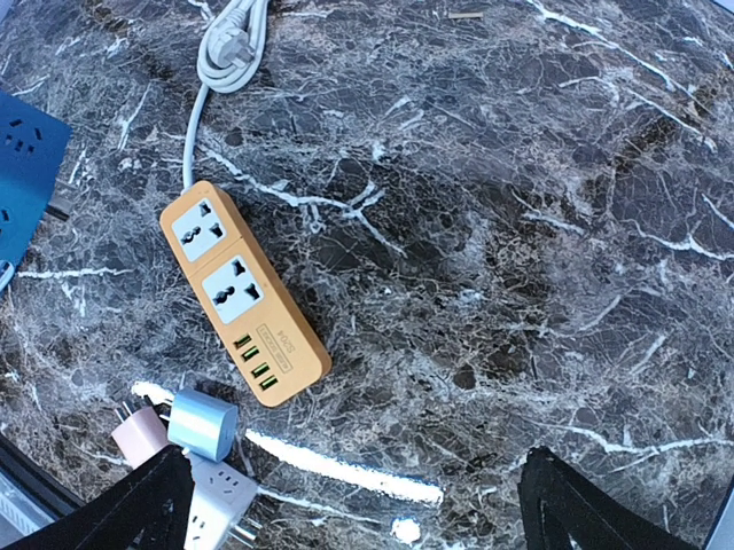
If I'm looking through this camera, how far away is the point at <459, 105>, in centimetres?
26.9 cm from the camera.

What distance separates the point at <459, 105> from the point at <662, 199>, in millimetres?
About 180 mm apart.

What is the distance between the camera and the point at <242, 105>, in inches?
The depth is 11.5 in.

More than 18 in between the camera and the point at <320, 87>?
No

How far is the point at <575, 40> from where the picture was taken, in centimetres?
26.2 cm, roughly.

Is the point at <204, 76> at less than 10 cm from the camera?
No

